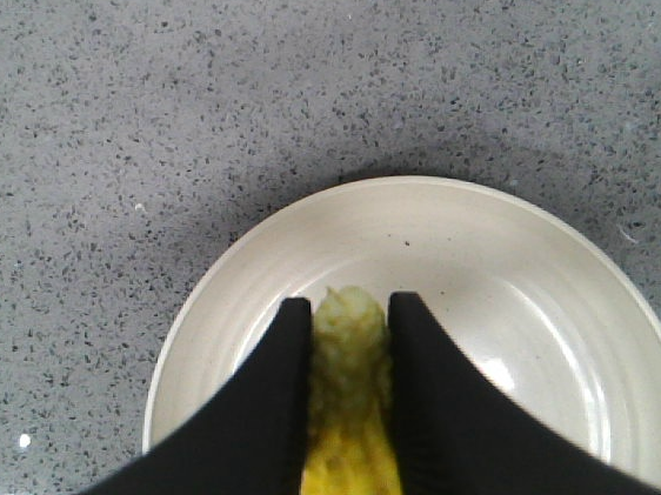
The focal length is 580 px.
> If the white plate at pixel (546, 315) is the reference, is the corn at pixel (351, 460) farther from the camera or closer?
closer
> Is the white plate at pixel (546, 315) to the right or left of the gripper in the image?
right
> To reach the white plate at pixel (546, 315), does the corn at pixel (351, 460) need to go left or right, judging by the image?
right
